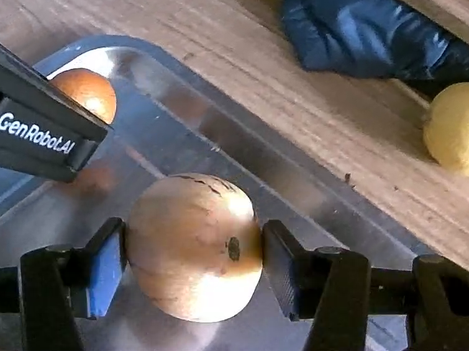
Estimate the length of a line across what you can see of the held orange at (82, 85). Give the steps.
Physical size ≈ 2.8 cm
Endpoints: (62, 71), (116, 108)
Size in pixels = √((116 − 62)² + (108 − 71)²) = 65 px
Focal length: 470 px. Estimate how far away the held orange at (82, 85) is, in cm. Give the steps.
Distance = focal length × physical size / size in pixels = 470 × 2.8 / 65 = 20.2 cm
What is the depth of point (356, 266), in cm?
8.6
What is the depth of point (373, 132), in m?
0.263
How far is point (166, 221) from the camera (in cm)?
12.9
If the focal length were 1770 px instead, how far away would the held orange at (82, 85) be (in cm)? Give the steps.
Distance = focal length × physical size / size in pixels = 1770 × 2.8 / 65 = 76.2 cm
